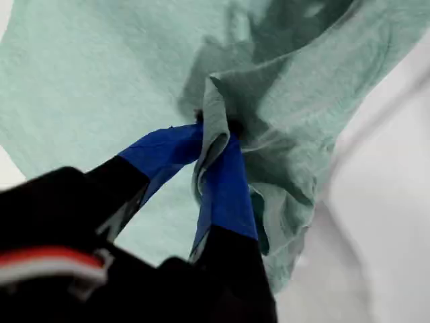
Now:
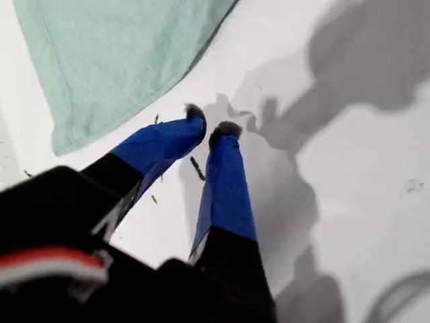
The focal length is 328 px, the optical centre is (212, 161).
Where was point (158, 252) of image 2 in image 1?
out of view
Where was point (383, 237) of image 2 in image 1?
out of view
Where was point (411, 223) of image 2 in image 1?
out of view
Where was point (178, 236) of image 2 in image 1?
out of view
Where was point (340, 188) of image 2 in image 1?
out of view
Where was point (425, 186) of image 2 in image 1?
out of view
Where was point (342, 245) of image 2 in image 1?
out of view
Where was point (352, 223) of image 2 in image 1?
out of view
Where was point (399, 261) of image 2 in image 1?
out of view
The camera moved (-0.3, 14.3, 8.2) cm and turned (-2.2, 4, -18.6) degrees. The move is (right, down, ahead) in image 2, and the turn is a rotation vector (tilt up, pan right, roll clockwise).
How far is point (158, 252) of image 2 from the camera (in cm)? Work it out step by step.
In image 1: out of view, so can't triangulate
Estimated depth ~ 24.6 cm
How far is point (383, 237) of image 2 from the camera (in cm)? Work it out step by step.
In image 1: out of view, so can't triangulate
Estimated depth ~ 16.3 cm
